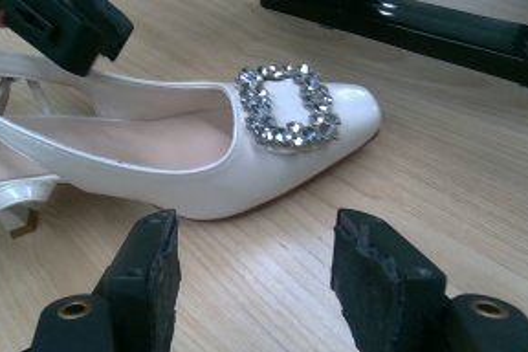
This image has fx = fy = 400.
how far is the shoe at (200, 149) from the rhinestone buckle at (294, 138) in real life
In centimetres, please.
About 5.6 centimetres.
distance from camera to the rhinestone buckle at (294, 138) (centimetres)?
About 17.2 centimetres.
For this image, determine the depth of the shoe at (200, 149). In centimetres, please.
About 20.8 centimetres.
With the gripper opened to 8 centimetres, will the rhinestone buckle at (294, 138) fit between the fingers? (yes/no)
Yes.
